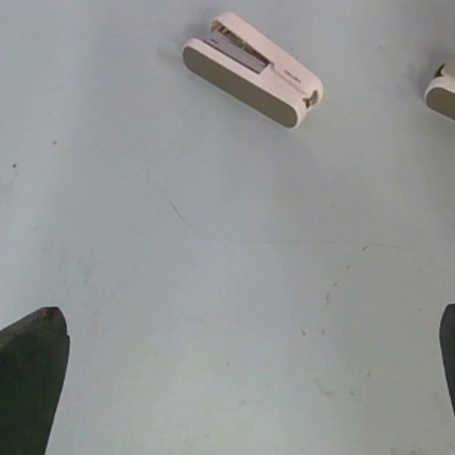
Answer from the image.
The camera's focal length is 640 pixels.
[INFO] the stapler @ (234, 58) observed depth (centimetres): 47.1
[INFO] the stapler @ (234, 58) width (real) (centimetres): 4.8
